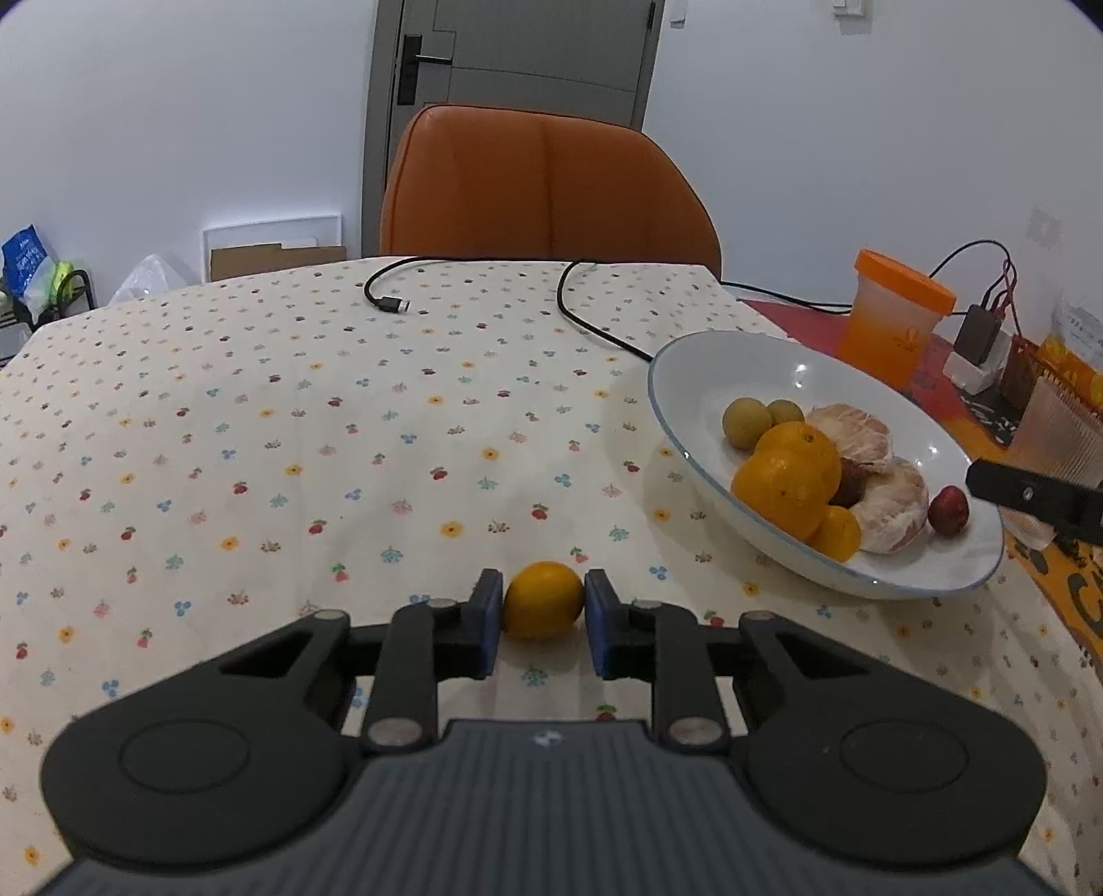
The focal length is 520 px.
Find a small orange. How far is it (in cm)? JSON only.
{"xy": [543, 600], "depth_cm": 13.7}
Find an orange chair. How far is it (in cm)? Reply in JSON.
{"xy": [545, 187], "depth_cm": 56.6}
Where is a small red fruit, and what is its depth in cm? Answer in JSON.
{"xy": [948, 511], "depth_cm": 19.0}
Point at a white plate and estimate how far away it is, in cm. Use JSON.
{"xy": [690, 373], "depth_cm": 25.5}
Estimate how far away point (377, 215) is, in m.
1.349
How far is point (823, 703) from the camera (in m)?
0.060
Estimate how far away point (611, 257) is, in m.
0.624
